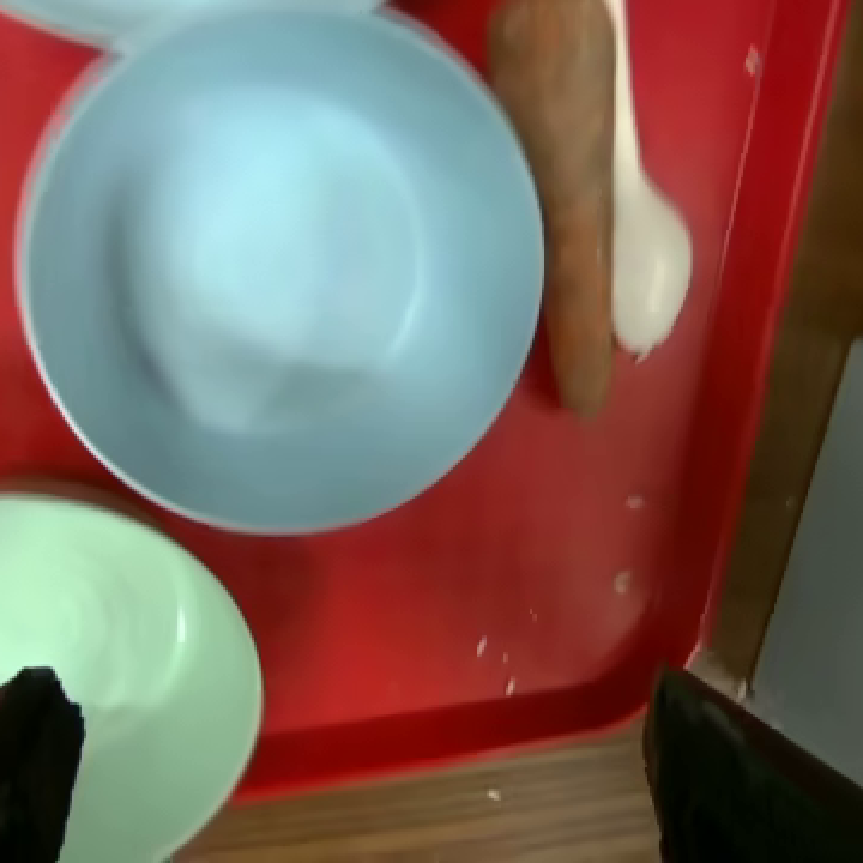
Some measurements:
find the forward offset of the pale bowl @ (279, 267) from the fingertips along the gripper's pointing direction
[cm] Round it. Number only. 14
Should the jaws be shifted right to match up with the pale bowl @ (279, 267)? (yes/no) No
